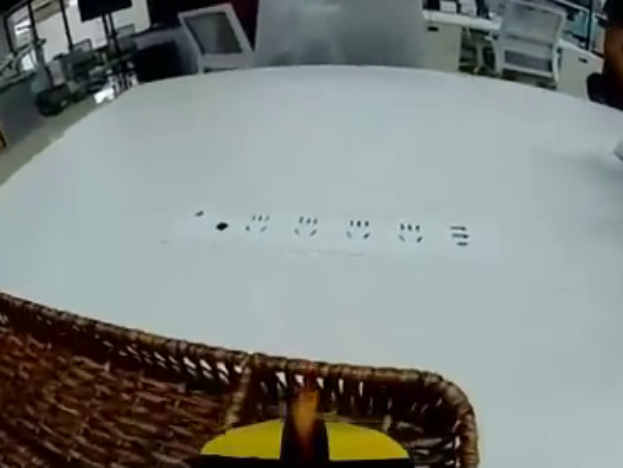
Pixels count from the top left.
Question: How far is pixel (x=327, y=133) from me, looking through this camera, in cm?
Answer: I'd say 44.9 cm.

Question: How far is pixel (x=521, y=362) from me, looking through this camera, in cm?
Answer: I'd say 18.7 cm.

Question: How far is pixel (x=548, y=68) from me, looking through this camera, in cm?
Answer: I'd say 187.4 cm.

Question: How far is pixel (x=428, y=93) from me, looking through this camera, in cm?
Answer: I'd say 58.4 cm.

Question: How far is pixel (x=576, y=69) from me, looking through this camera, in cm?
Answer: I'd say 180.7 cm.

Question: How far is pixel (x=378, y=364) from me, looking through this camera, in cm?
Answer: I'd say 19.7 cm.

